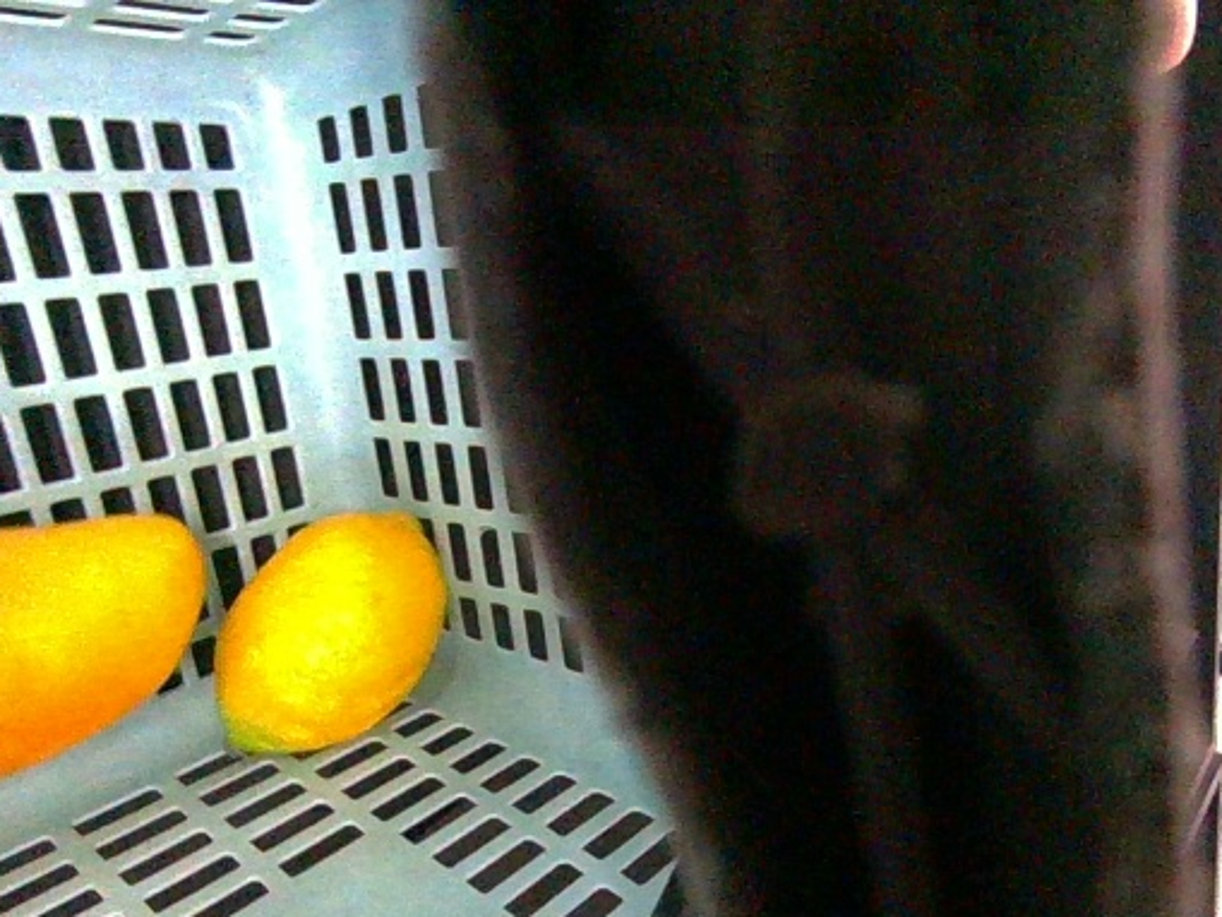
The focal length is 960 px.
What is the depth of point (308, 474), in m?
0.320
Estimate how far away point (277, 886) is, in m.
0.252
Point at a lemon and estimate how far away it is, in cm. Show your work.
Location: (327, 630)
Edge pixels: (215, 660), (448, 602)
Size in pixels = sqrt((448 - 215)^2 + (660 - 602)^2) = 240 px
True size ≈ 7.1 cm
Distance = focal length * true size / size in pixels = 960 * 7.1 / 240 = 28.4 cm
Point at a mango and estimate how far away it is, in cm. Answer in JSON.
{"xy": [30, 644], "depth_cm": 22.9}
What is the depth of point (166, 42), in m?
0.266
